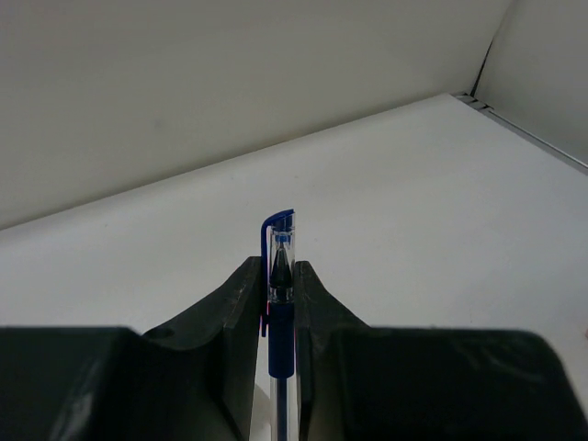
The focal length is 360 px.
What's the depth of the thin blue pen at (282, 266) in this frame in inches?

5.1

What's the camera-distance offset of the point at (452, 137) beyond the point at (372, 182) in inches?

3.8

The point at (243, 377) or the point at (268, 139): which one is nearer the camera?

point at (243, 377)

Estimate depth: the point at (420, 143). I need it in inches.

25.5

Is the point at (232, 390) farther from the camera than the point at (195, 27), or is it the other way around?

point at (195, 27)

